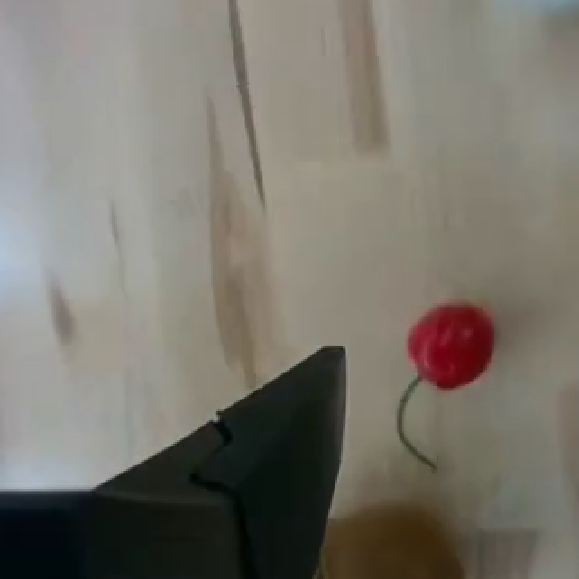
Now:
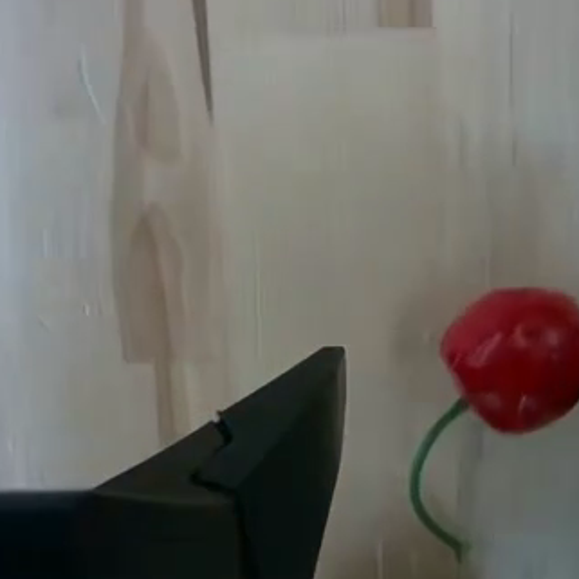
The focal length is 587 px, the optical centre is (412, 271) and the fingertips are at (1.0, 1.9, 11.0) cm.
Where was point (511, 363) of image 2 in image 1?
[446, 352]
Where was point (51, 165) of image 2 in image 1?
[176, 245]
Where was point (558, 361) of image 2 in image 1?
[473, 350]
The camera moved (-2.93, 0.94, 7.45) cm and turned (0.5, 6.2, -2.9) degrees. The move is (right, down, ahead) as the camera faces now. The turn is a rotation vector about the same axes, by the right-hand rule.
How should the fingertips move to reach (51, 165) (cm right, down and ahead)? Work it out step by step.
Same point in image 1: (176, 245)
Lens distortion: small
Corrected for the turn = (176, 245) rotated by (-0.5, -6.2, 2.9) degrees = (100, 235)
Shift in y = 235 − 165 = 70 px
Pixels from centre = 235 − 271 = -36 px
Depth = (focal length × move down − pixels from centre × move ahead) / shift = (587 × 0.94 − (-36) × 7.45) / 70 = (551.78 − (-268.2)) / 70 = 819.98 / 70 = 11.7 cm
Right of the camera = (x − centre x) × depth / focal length = (51 − 412) × 11.7 / 587 = -7.2 cm
Down from the camera = (y − centre y) × depth / focal length = (165 − 271) × 11.7 / 587 = -2.1 cm
From the fingertips = (right, down, depth) − fingertips = (-7.2, -2.1, 11.7) − (1.0, 1.9, 11.0) = (-8.2, -4.0, 0.7) cm
Is that point where the fingertips would close? no
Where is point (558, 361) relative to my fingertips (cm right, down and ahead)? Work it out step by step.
Same point in image 1: (473, 350)
Lens distortion: small
Corrected for the turn = (473, 350) rotated by (-0.5, -6.2, 2.9) degrees = (405, 356)
Shift in x = 405 − 558 = -153 px
Pixels from centre = 405 − 412 = -7 px
Depth = (focal length × move right − pixels from centre × move ahead) / shift = (587 × (-2.93) − (-7) × 7.45) / (-153) = (-1719.91 − (-52.15)) / (-153) = -1667.76 / (-153) = 10.9 cm
Right of the camera = (x − centre x) × depth / focal length = (558 − 412) × 10.9 / 587 = 2.7 cm
Down from the camera = (y − centre y) × depth / focal length = (361 − 271) × 10.9 / 587 = 1.7 cm
From the fingertips = (right, down, depth) − fingertips = (2.7, 1.7, 10.9) − (1.0, 1.9, 11.0) = (1.7, -0.2, -0.1) cm
Is that point where the fingertips would close? yes
